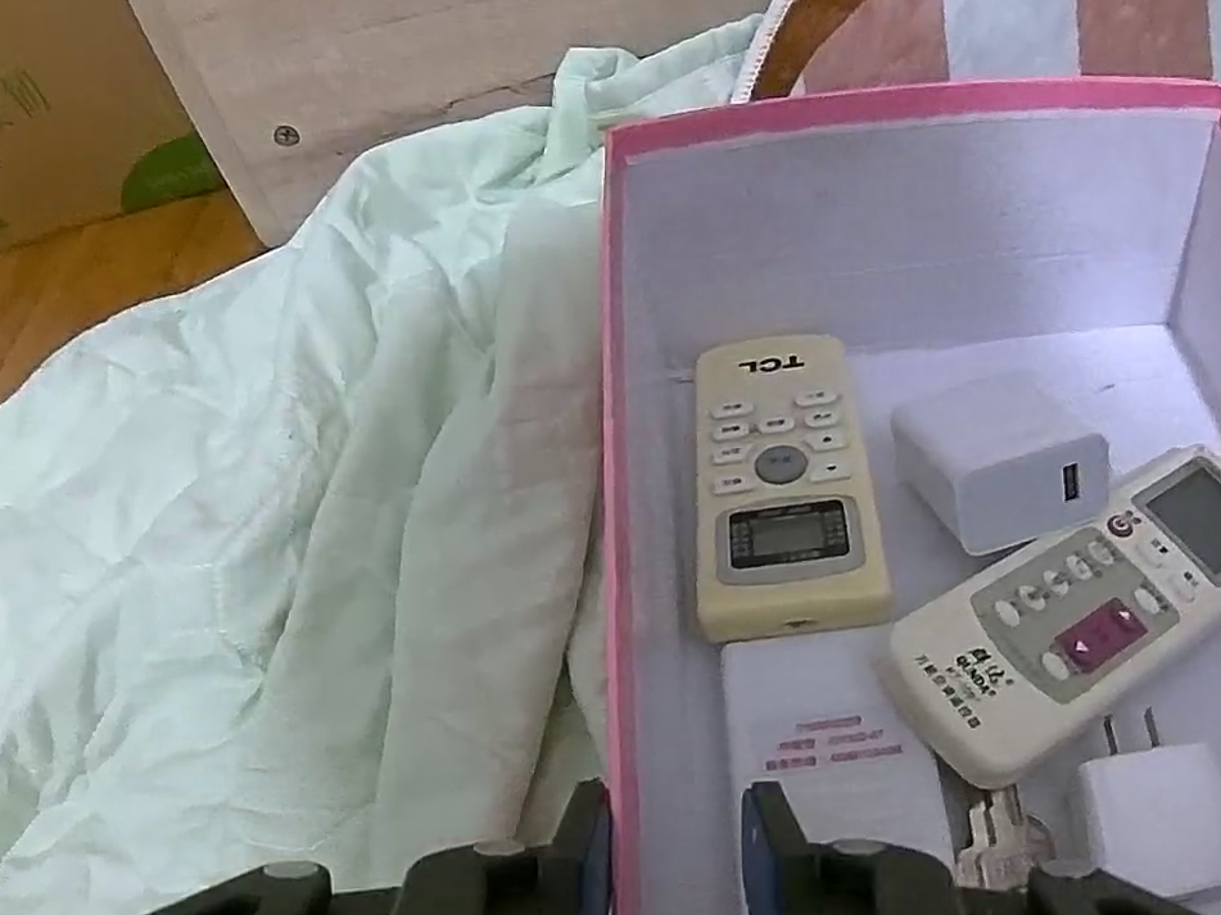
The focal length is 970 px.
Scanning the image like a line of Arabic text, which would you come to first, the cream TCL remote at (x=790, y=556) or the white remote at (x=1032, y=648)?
the white remote

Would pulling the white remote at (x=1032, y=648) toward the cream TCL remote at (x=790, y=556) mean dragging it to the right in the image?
no

